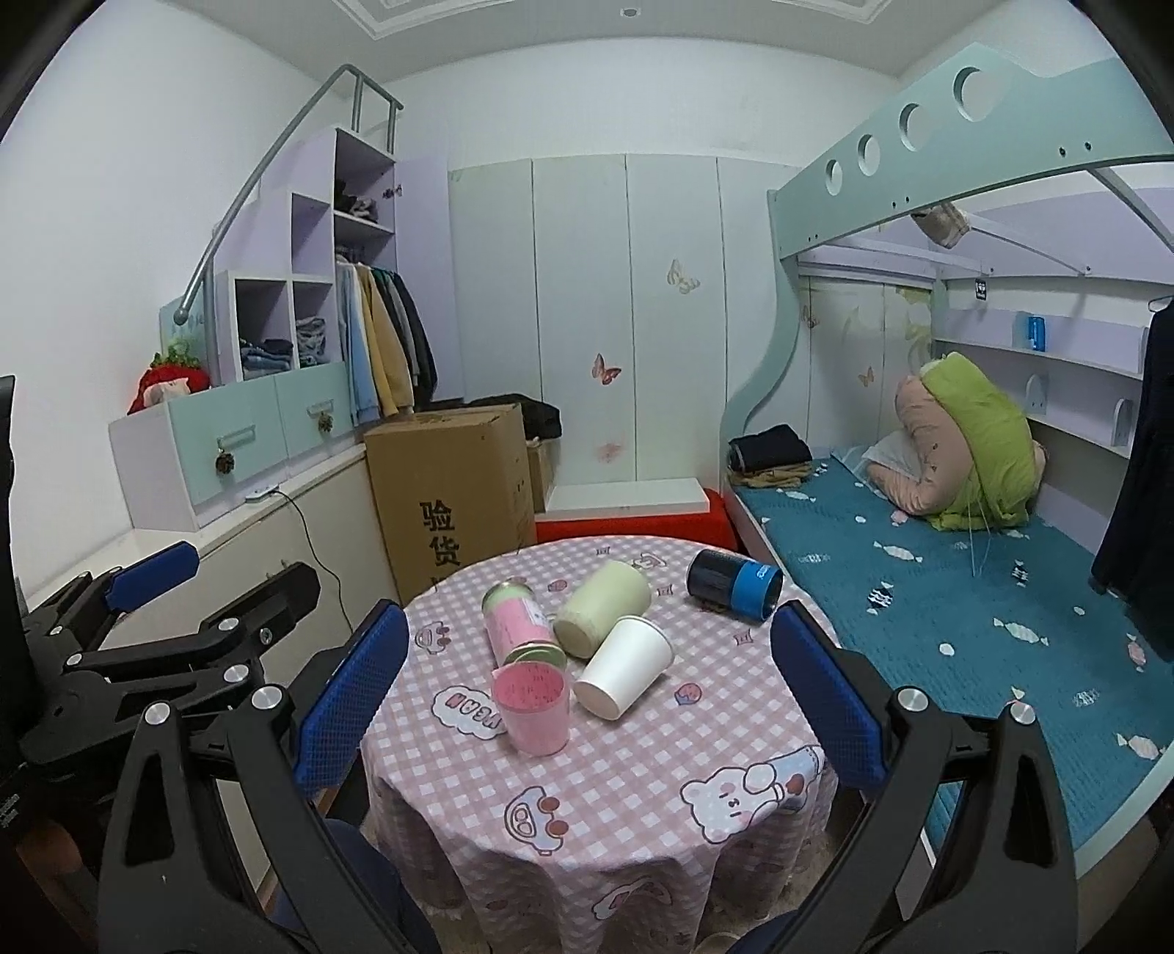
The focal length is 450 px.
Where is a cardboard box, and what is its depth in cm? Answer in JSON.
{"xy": [540, 452], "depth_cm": 170.7}
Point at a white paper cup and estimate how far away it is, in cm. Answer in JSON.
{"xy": [633, 654], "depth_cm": 39.7}
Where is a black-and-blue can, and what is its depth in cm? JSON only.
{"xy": [727, 581], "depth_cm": 51.1}
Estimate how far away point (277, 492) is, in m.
0.923
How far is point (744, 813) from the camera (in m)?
0.262
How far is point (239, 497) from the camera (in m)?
0.861
